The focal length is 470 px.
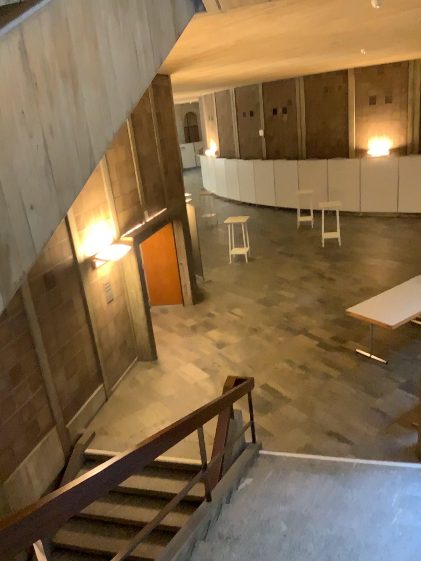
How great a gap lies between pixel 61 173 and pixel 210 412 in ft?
6.45

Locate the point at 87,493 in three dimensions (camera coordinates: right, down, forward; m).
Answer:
(-0.50, 0.91, 1.94)

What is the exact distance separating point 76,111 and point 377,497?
379cm

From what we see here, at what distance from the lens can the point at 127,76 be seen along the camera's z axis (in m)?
2.82

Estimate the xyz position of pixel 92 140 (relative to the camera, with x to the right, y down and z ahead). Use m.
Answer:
(-0.61, -0.70, 2.44)

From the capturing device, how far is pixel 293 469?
4.54 m

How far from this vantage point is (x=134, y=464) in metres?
2.36

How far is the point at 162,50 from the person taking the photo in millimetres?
3451

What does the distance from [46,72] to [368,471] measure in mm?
4201

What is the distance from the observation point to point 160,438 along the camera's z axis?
2680 mm

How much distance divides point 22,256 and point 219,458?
9.62 ft

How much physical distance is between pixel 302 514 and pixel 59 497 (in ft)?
8.37

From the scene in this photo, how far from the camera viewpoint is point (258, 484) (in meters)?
4.26

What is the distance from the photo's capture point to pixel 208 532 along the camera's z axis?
3.35 metres

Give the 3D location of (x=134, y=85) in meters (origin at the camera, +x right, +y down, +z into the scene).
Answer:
(-0.47, -1.17, 2.89)

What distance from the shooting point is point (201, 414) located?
126 inches

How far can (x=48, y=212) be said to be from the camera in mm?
2068
